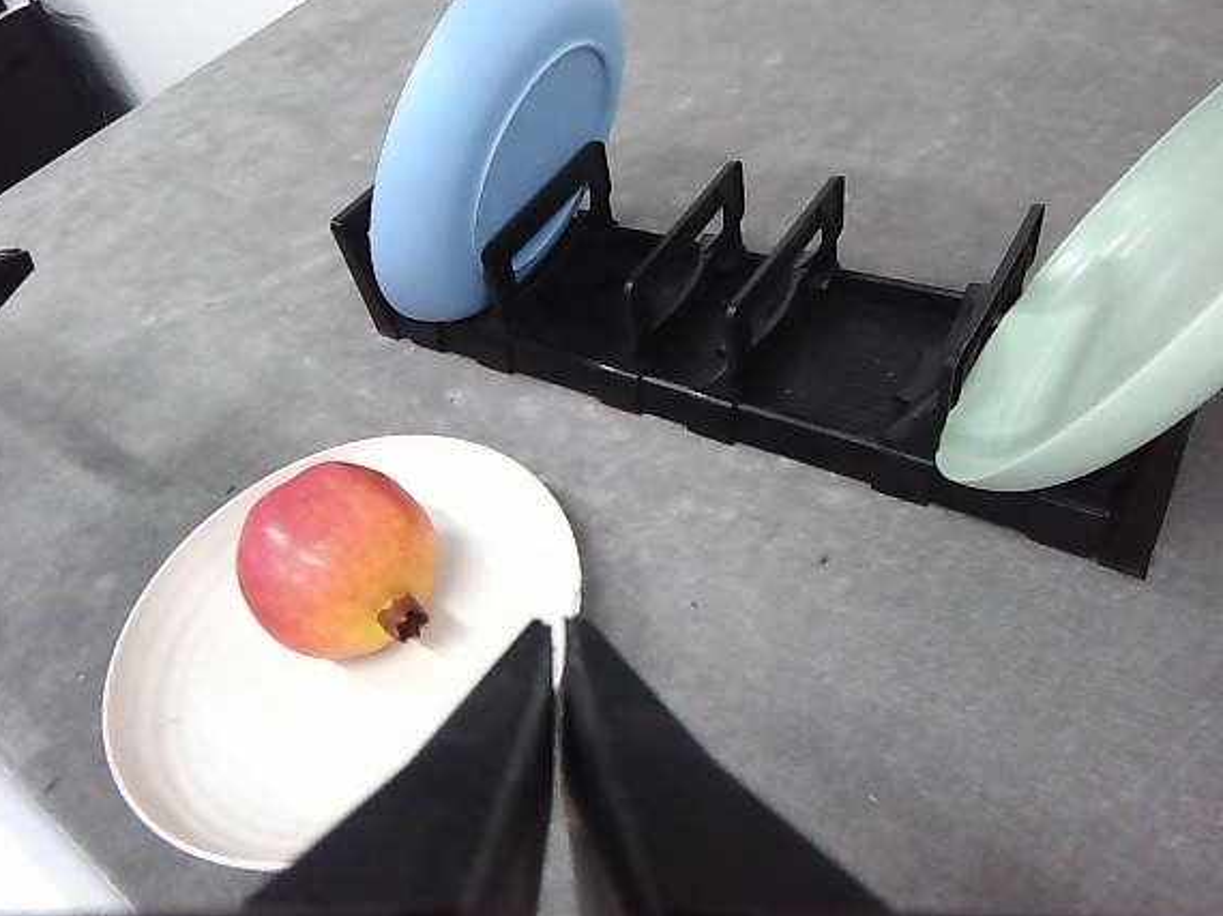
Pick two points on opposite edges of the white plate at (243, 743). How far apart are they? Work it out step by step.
Real size ≈ 20.1 cm
Edge pixels: (118, 786), (533, 477)
Size in the image = √((533 - 118)² + (786 - 477)²) = 517 px
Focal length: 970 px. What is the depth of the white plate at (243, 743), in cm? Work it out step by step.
Distance = focal length × real size / size in the image = 970 × 20.1 / 517 = 37.7 cm
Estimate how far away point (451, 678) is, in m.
0.391
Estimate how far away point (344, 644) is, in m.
0.383
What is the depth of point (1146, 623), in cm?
34.8
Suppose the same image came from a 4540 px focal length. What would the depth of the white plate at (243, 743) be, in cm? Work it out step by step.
Distance = focal length × real size / size in the image = 4540 × 20.1 / 517 = 176.5 cm
